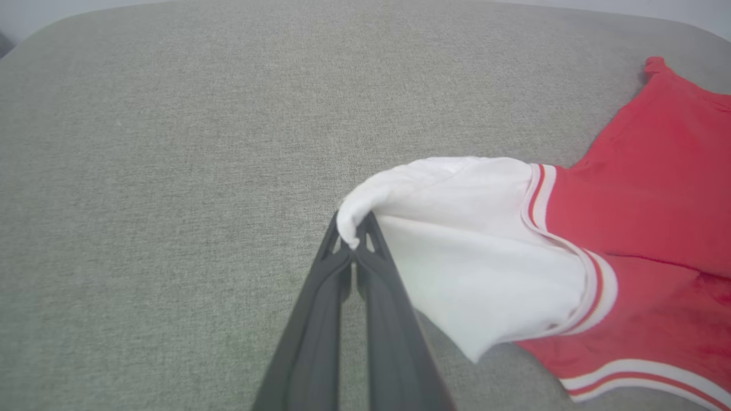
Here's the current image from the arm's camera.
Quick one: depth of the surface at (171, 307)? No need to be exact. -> 14 centimetres
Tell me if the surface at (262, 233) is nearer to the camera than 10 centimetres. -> no
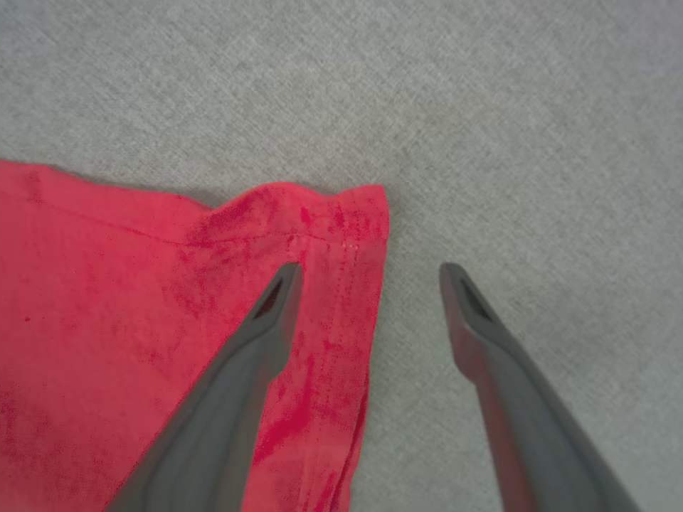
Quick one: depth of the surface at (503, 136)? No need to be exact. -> 14 centimetres
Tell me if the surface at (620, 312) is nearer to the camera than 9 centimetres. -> no
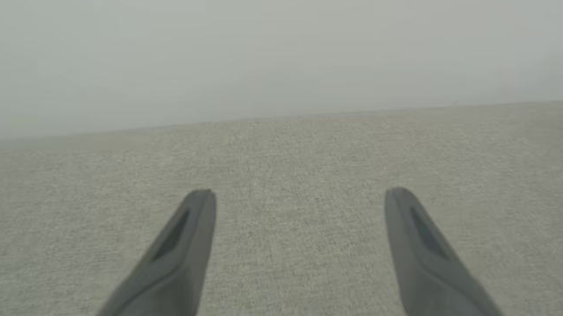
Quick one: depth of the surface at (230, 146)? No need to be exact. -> 35 centimetres
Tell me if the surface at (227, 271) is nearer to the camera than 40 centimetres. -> yes
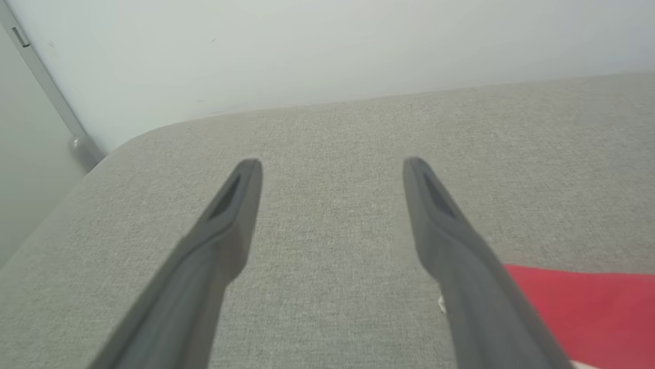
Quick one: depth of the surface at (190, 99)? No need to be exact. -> 71 centimetres
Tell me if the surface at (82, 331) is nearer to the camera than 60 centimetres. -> yes
